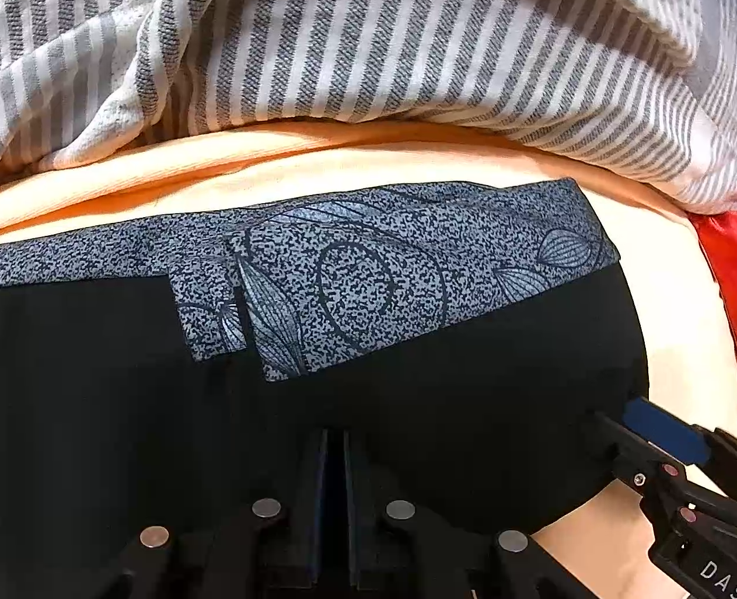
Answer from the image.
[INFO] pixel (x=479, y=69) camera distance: 0.153 m
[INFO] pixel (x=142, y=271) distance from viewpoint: 0.129 m
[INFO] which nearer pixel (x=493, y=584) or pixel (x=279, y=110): Pixel (x=493, y=584)
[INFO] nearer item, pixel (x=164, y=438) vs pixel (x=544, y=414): Pixel (x=164, y=438)
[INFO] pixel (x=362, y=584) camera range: 0.057 m
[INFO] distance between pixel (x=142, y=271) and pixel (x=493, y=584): 0.161 m
